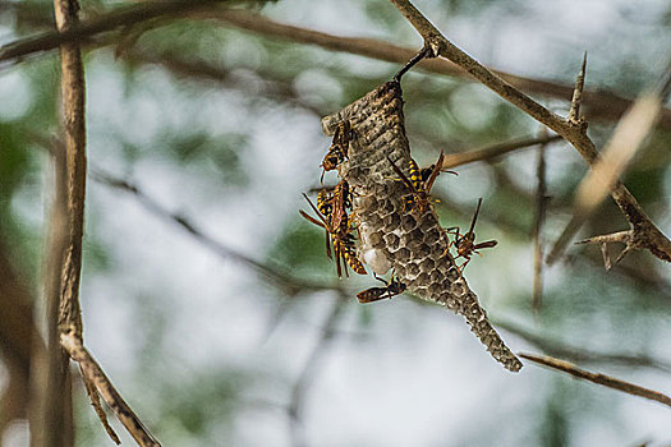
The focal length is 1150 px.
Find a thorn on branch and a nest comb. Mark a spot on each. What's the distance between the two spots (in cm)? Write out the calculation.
Thorn on branch: at (611, 239), depth ≈ 34.4 cm
Nest comb: at (399, 224), depth ≈ 33.3 cm
Difference in the image plane ≈ 6.4 cm
Depth difference = 34.4 − 33.3 = 1.1 cm
Straight-line distance = √(difference in the image plane² + depth difference²) = √(6.4² + 1.1²) = 6.5 cm
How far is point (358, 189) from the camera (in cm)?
33.5
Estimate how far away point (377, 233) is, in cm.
33.4
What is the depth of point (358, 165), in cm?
33.6
